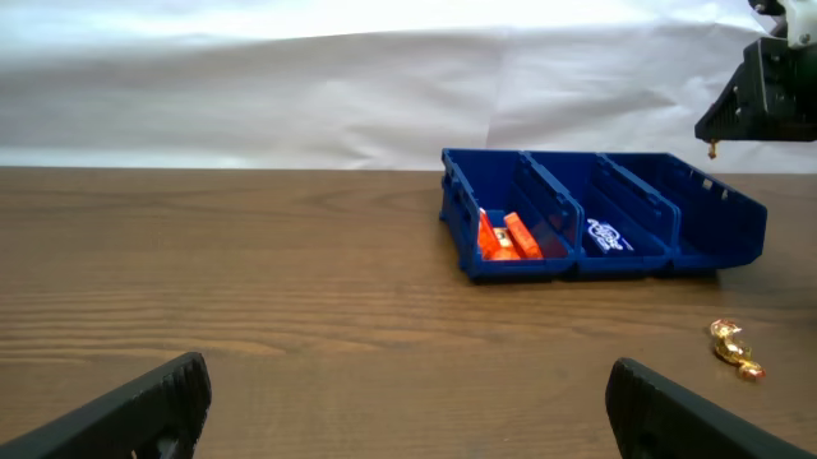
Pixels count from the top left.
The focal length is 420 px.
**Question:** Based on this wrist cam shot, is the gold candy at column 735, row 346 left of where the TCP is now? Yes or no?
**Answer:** No.

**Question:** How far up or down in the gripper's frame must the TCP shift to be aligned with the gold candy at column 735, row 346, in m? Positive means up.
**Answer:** -0.160

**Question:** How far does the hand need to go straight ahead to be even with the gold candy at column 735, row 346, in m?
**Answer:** 0.204

